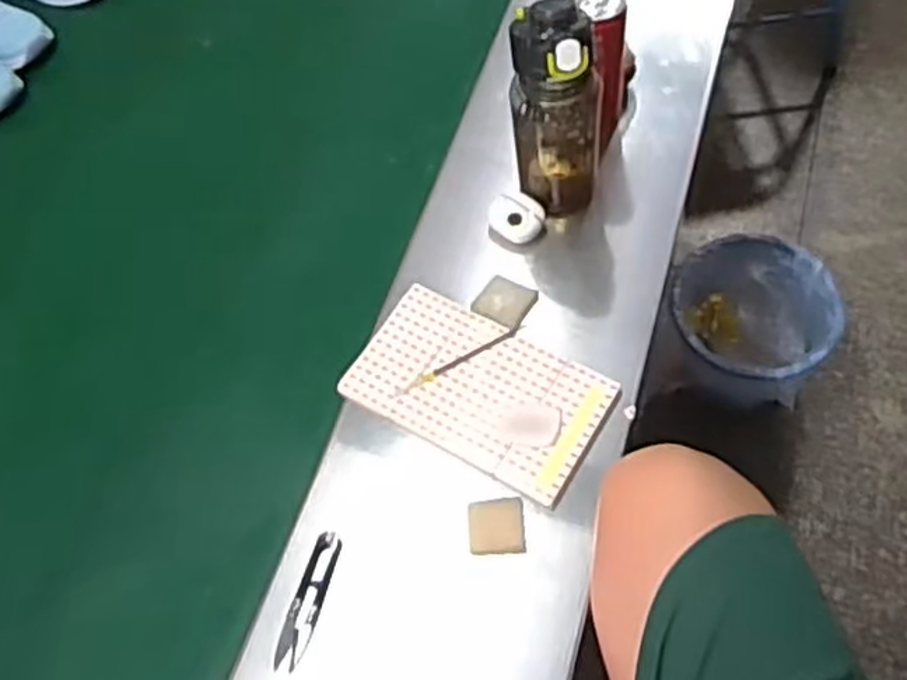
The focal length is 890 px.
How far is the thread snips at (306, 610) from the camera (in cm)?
68.0
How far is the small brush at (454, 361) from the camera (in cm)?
77.0
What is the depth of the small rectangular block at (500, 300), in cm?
79.9
